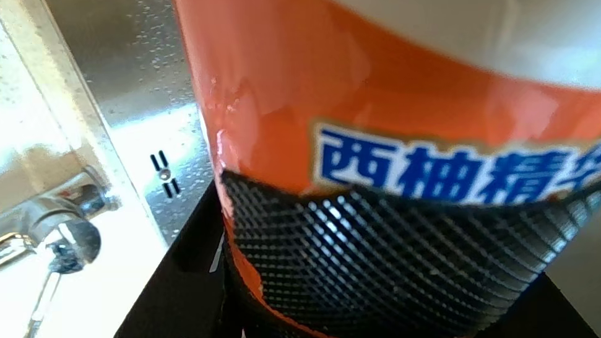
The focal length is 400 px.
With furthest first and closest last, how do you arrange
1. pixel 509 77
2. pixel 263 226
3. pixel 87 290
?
pixel 87 290
pixel 263 226
pixel 509 77

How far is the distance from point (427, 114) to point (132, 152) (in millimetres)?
360

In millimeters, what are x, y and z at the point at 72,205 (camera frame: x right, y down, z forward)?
(-199, 32, 349)

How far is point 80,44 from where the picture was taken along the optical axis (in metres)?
0.32

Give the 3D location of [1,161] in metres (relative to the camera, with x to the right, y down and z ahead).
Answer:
(-0.277, -0.007, 0.371)

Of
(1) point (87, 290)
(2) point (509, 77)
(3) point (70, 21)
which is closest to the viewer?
(2) point (509, 77)

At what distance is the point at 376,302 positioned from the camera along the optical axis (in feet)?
0.21

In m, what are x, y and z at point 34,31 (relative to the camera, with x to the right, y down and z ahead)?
(-0.199, -0.103, 0.299)

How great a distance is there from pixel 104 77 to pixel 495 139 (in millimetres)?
349

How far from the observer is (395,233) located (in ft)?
0.18

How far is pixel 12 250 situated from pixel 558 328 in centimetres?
39.4

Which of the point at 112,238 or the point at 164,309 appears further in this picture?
the point at 112,238

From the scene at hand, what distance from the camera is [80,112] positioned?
1.080 ft

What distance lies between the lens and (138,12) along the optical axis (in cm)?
34.0

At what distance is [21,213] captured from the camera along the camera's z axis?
0.34m

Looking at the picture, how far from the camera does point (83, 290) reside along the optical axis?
17.30 inches

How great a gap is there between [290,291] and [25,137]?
16.07 inches

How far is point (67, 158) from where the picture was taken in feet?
1.34

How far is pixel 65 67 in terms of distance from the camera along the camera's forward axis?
1.027ft

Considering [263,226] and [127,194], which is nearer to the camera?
[263,226]

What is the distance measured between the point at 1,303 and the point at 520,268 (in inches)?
18.62

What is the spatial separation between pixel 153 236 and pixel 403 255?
0.38 metres

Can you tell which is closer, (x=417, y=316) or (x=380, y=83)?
(x=380, y=83)
